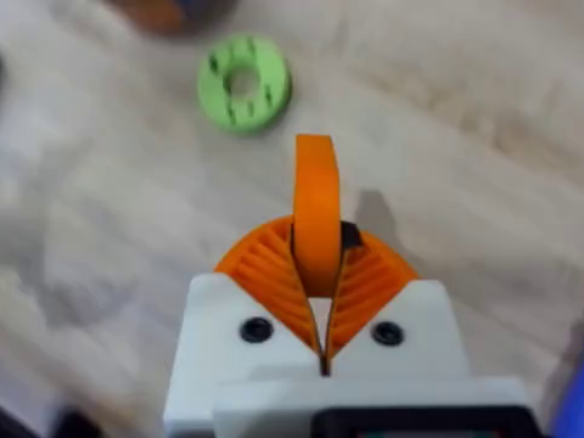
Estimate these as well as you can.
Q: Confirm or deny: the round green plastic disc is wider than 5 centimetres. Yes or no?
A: yes
